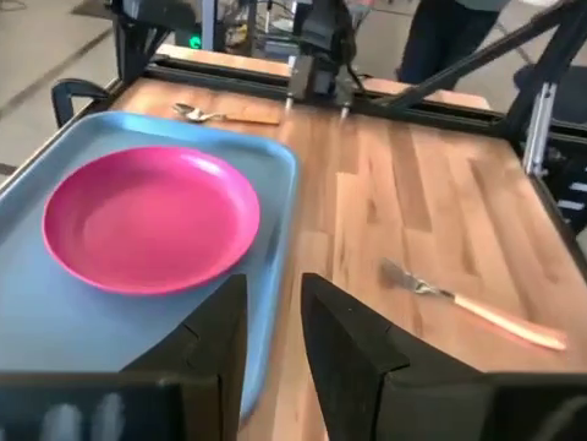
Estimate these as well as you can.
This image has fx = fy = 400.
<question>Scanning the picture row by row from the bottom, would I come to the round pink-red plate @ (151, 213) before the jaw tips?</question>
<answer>No.</answer>
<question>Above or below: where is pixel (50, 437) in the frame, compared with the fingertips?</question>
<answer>Pixel (50, 437) appears below the fingertips in the frame.</answer>
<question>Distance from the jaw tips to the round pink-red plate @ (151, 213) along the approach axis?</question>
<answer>Looks like 38.1 cm.</answer>
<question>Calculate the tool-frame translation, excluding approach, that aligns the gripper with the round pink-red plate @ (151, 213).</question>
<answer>Shift 12.8 cm to the left and 10.5 cm down.</answer>
